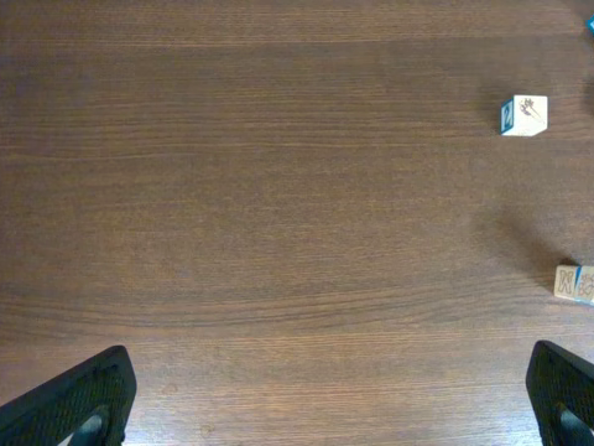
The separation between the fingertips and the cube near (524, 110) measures 13.6 inches.
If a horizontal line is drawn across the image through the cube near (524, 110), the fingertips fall below it.
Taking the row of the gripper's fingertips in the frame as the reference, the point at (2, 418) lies below it.
